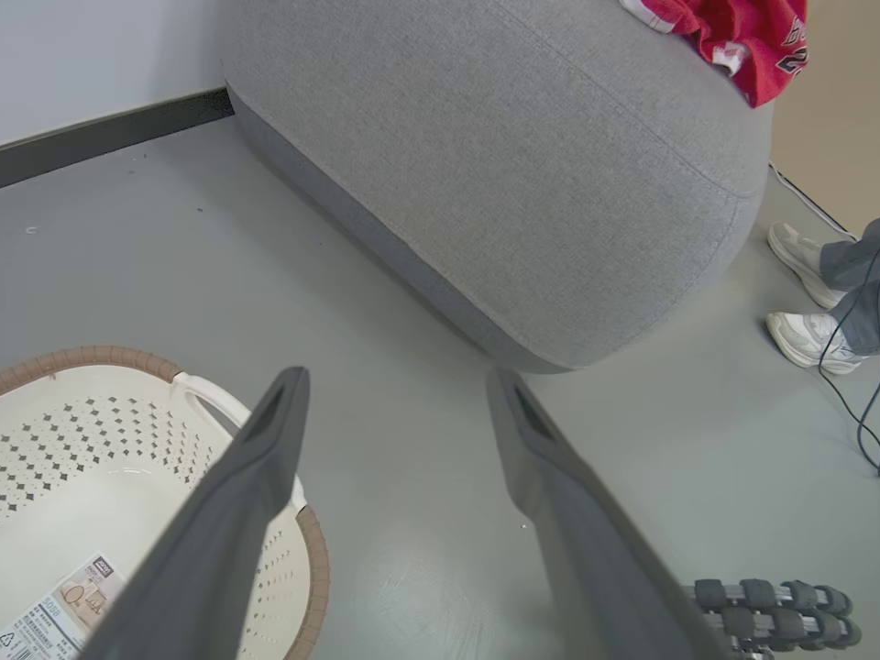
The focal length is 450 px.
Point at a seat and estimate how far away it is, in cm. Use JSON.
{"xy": [518, 174], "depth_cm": 36.6}
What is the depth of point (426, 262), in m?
0.488
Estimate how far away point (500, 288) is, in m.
0.443
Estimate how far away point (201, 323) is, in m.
0.455
